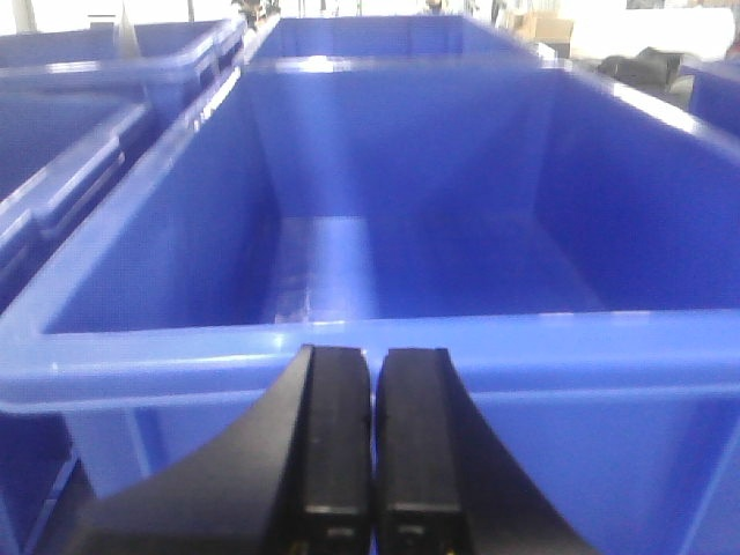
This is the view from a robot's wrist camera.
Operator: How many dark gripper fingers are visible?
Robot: Two
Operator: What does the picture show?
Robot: Two dark gripper fingers point toward an empty blue bin, with more blue bins around it.
Operator: Can you estimate how far the large open-topped blue bin seen at (x=347, y=332) is from the surface at (x=146, y=285)?
Robot: 5.3 in
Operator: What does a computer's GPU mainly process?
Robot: Graphics and parallel computations
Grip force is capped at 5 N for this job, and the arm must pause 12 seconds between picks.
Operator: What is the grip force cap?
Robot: 5 N
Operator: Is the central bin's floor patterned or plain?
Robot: Plain, with a shiny reflection
